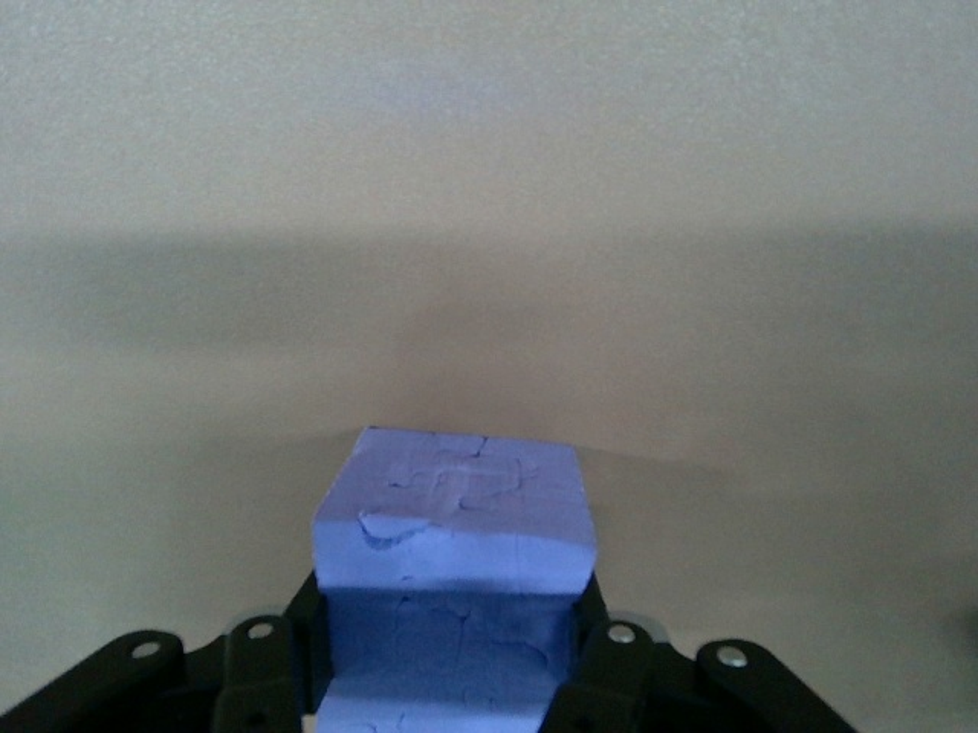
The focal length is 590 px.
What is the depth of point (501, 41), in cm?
13.5
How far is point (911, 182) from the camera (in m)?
0.141
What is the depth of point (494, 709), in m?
0.133
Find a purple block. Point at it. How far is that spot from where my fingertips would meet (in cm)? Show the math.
Where the fingertips would meet: at (456, 596), depth ≈ 16.4 cm
Purple block: at (453, 541), depth ≈ 12.4 cm
Ahead = object depth - fingertip depth = 12.4 - 16.4 = -4.0 cm
Right of the fingertips ≈ 0.2 cm
Down from the fingertips ≈ -2.7 cm
Straight-line distance = sqrt(ahead^2 + right^2 + down^2) = sqrt((-4.0)^2 + 0.2^2 + (-2.7)^2) = 4.8 cm
